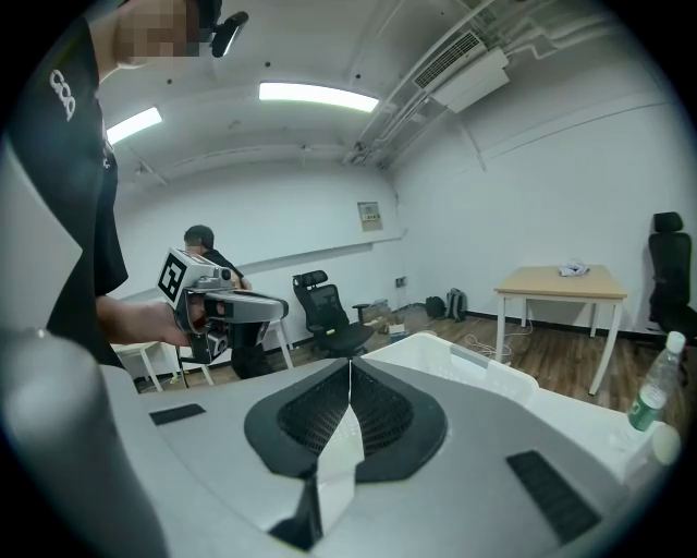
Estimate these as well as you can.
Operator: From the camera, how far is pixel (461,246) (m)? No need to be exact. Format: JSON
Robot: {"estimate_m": 2.2}
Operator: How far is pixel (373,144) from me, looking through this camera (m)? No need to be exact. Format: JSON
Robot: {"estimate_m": 2.3}
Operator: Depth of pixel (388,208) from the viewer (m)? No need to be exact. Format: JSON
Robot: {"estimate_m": 3.1}
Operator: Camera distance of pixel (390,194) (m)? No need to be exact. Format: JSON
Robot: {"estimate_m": 3.1}
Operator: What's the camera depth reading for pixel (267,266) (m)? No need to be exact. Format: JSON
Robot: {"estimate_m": 2.4}
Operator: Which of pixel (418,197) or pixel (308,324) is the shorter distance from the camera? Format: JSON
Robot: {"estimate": "pixel (308,324)"}
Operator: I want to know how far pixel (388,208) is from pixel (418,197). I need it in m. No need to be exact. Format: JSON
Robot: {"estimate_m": 0.6}
